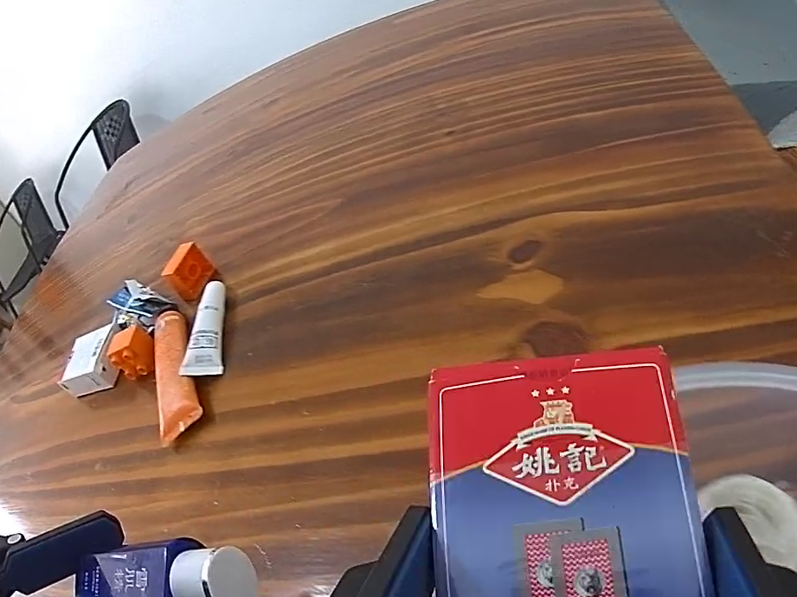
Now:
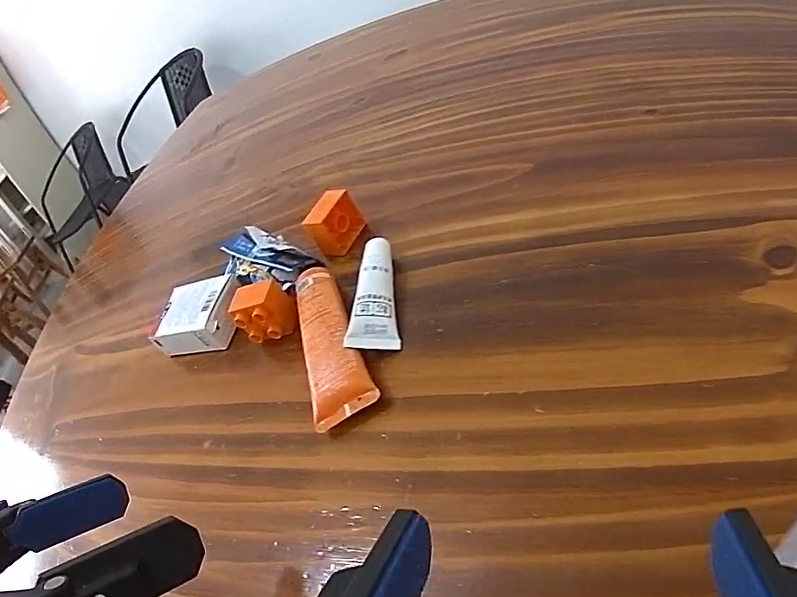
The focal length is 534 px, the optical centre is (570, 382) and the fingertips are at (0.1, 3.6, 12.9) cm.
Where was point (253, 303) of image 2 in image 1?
[122, 346]
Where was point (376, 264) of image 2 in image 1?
[209, 304]
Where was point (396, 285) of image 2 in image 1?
[226, 319]
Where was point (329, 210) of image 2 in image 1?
[179, 262]
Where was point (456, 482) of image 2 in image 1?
[248, 477]
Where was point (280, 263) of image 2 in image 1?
[146, 310]
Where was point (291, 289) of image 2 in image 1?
[152, 332]
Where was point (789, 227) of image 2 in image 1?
[545, 222]
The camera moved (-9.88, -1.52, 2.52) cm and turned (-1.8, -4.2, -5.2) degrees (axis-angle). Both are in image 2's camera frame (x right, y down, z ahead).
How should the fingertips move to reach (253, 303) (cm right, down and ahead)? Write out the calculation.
In image 1: (122, 346)
Lens distortion: too large to triangulate
Estimated depth ≈ 26.0 cm
Right of the camera ≈ -17.8 cm
Down from the camera ≈ -4.5 cm
From the fingertips = (right, down, depth) - fingertips = (-17.8, -4.5, 26.0) - (0.1, 3.6, 12.9) = (-17.9, -8.1, 13.1) cm
Between the fingers? no
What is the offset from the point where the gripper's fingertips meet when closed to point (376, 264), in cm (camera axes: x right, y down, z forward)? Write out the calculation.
In image 1: (209, 304)
Lens distortion: too large to triangulate
Estimated depth ≈ 27.2 cm
Right of the camera ≈ -10.6 cm
Down from the camera ≈ -6.5 cm
From the fingertips = (right, down, depth) - fingertips = (-10.6, -6.5, 27.2) - (0.1, 3.6, 12.9) = (-10.7, -10.1, 14.3) cm
Between the fingers? no
